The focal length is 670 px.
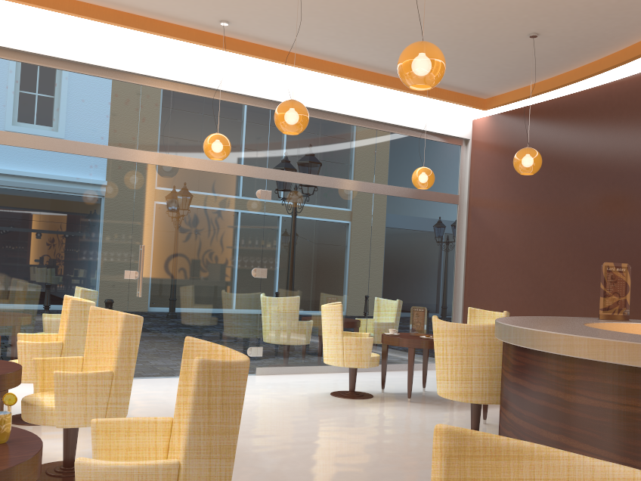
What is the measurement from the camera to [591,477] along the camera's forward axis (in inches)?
48.4

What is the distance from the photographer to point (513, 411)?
3.53 m

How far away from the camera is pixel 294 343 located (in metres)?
8.76

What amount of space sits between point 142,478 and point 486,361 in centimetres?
367

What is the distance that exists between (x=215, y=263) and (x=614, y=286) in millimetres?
4876

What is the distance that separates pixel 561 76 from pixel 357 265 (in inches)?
141

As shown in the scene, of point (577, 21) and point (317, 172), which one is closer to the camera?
point (577, 21)

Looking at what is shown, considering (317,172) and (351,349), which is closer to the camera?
(351,349)

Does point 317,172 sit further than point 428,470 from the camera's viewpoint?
Yes

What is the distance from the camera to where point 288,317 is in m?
8.73

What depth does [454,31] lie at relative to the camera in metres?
7.22

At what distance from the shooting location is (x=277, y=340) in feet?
28.4

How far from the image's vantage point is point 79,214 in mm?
7517

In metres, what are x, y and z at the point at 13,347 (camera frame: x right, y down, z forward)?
(-3.25, 1.13, 7.16)

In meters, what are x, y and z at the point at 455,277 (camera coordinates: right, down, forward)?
(2.05, 0.56, 10.09)

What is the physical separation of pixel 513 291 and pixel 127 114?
550cm

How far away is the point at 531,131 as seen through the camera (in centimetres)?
911

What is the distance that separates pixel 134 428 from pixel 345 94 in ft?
22.9

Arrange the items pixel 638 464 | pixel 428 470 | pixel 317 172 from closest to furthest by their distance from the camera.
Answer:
pixel 638 464 → pixel 428 470 → pixel 317 172

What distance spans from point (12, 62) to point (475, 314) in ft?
19.5

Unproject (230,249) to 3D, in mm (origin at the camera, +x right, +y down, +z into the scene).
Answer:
(-1111, 109, 8364)

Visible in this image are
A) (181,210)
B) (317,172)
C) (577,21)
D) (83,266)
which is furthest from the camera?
(317,172)

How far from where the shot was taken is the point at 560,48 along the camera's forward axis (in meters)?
7.51
